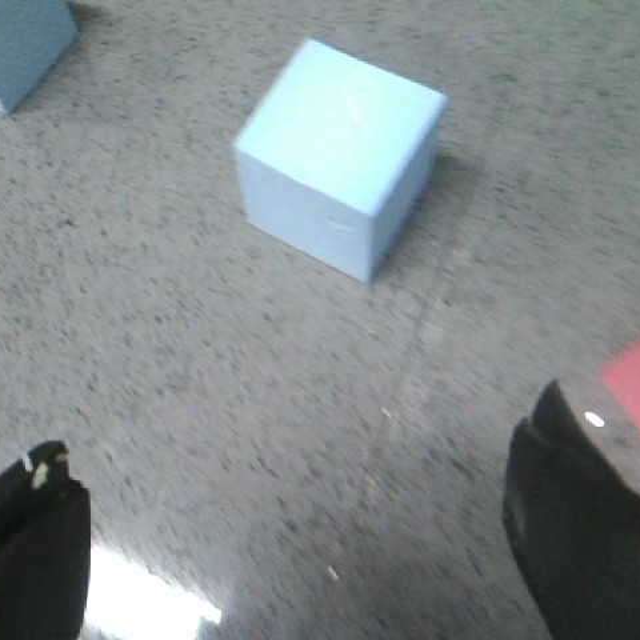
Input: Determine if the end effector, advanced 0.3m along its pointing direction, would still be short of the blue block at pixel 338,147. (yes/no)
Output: No.
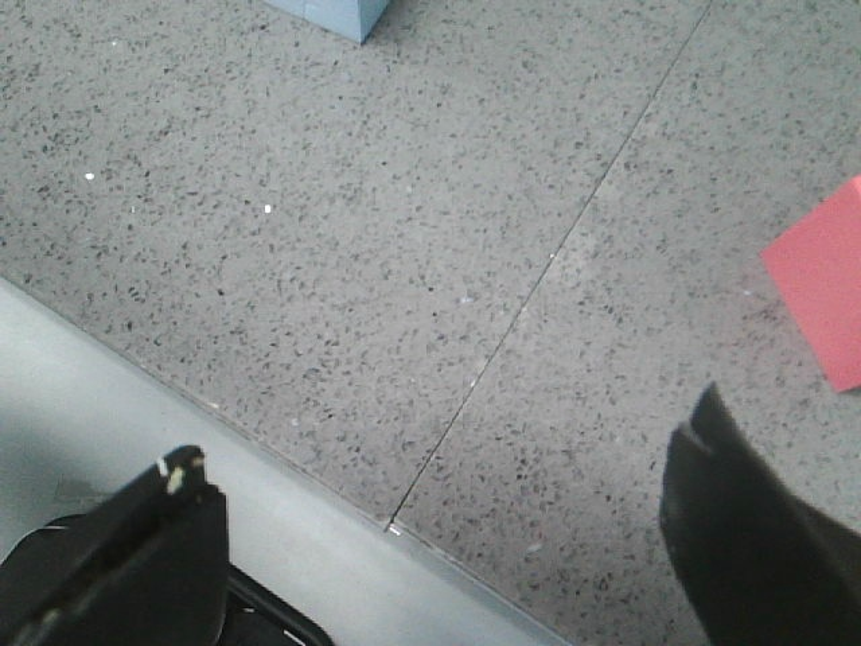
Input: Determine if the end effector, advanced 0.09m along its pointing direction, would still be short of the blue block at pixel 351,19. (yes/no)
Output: Yes.
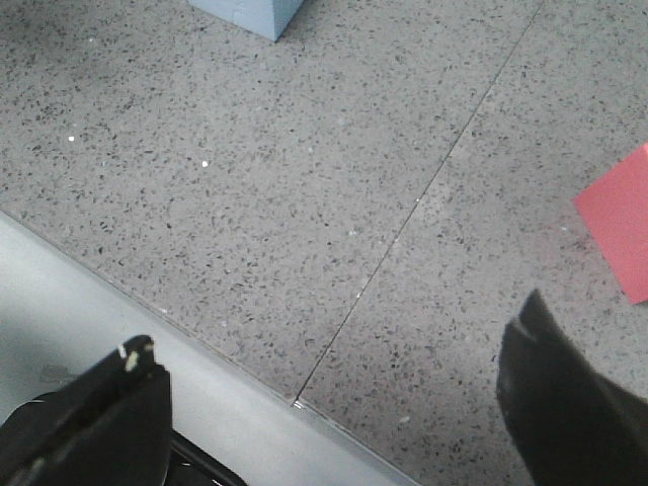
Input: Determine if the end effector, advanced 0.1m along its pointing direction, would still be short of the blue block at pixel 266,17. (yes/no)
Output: Yes.
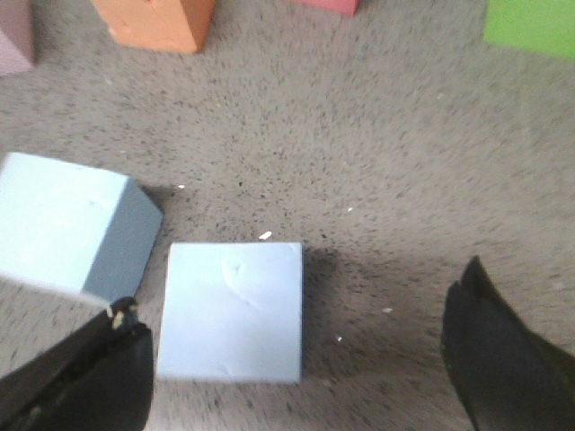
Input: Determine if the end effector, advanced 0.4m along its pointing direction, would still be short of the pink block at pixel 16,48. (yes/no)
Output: No.
